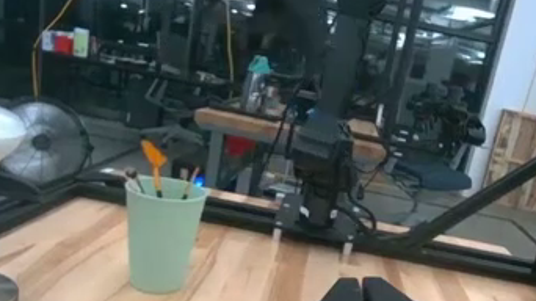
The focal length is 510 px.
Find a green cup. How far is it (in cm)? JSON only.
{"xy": [163, 218], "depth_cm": 49.3}
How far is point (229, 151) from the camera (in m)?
2.157
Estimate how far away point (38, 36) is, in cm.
373.0
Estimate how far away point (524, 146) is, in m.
4.577
